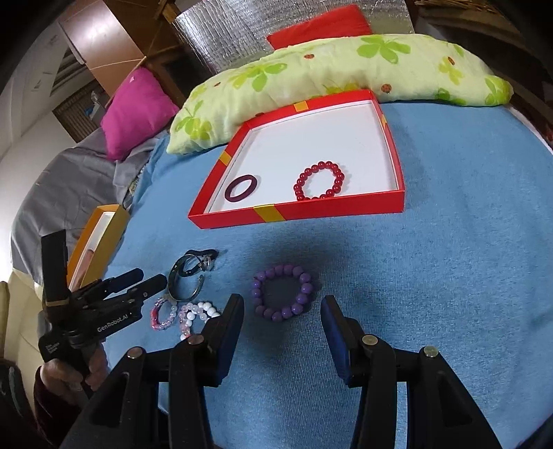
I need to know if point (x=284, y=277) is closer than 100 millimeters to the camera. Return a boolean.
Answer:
false
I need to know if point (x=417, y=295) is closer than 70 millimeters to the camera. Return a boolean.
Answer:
false
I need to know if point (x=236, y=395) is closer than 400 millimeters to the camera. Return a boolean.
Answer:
true
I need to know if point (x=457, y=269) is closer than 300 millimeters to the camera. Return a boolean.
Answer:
true
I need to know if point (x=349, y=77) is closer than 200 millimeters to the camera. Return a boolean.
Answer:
false
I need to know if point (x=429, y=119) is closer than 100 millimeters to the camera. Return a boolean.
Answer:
false
